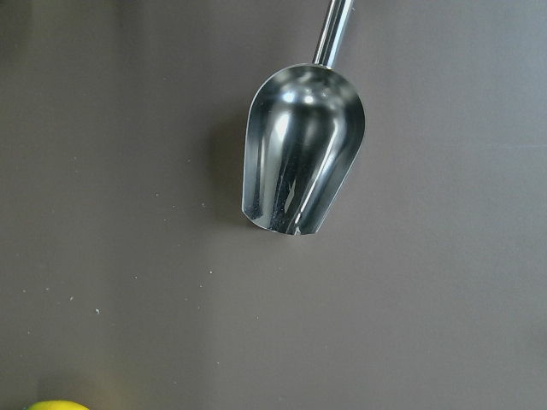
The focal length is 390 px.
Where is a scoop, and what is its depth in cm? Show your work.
Pixel: (306, 114)
Edge pixels: (249, 109), (364, 121)
Size in the image = √((364 - 249)² + (121 - 109)²) = 116 px
Physical size ≈ 9.7 cm
Depth = focal length × physical size / size in the image = 390 × 9.7 / 116 = 32.6 cm
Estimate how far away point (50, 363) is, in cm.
37.7
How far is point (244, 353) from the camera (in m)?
0.378
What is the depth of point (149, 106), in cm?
36.8
